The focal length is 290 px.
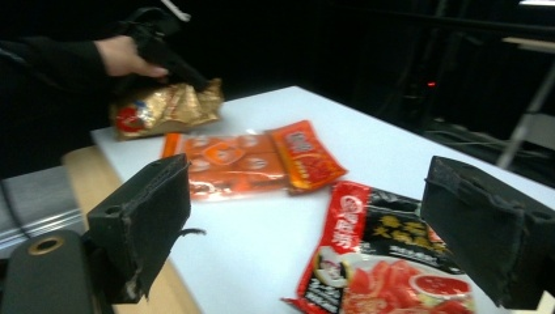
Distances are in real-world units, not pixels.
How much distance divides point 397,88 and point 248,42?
32.65 inches

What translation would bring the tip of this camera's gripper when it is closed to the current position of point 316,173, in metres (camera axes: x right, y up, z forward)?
(0.048, -0.018, 0.299)

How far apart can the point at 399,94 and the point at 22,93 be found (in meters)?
1.602

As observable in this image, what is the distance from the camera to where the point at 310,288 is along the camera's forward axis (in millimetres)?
235

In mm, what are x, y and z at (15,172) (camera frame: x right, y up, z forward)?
(-1103, -66, 1190)

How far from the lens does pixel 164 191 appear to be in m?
0.078

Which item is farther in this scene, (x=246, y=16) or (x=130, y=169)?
(x=246, y=16)

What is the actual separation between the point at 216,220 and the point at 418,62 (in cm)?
210.2

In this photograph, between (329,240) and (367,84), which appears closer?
(329,240)

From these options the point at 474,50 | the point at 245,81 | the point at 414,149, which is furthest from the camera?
the point at 474,50

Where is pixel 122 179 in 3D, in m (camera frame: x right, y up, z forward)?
(-0.217, -0.033, 0.398)

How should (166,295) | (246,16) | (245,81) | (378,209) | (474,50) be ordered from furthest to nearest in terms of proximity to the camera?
(474,50) → (245,81) → (246,16) → (378,209) → (166,295)

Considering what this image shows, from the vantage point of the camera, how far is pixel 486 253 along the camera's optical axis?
0.069 meters

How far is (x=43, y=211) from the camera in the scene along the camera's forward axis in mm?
1208

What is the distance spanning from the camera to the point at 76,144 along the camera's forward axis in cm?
126.8

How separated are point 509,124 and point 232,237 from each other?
2.237m

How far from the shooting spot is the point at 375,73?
5.094 feet

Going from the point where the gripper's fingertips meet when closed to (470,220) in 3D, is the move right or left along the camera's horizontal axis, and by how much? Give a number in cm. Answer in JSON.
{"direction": "right", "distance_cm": 4.2}

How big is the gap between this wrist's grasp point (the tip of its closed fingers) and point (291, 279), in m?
0.200

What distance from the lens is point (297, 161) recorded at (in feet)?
1.442

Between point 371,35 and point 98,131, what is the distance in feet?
4.421

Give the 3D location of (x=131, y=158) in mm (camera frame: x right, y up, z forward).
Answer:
(-226, -4, 441)

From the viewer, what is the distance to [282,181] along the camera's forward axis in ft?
1.278

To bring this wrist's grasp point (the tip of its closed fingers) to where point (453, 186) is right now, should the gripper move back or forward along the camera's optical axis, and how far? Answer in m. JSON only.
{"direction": "back", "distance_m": 0.033}

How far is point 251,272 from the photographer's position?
0.280m

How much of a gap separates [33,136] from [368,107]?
163.6 centimetres

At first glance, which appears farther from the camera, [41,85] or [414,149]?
[414,149]
